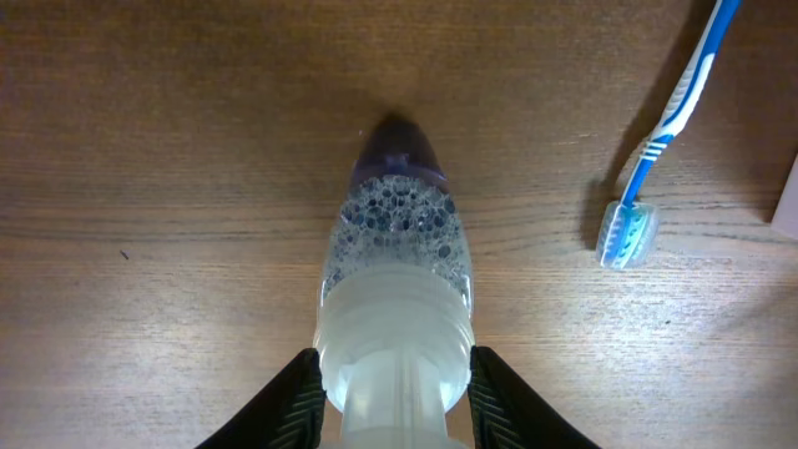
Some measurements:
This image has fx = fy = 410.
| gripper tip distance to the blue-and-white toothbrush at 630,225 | 165 millimeters |
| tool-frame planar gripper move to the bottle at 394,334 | left 1 millimeter, up 9 millimeters |
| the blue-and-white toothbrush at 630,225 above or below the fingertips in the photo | above |
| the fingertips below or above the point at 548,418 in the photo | above |
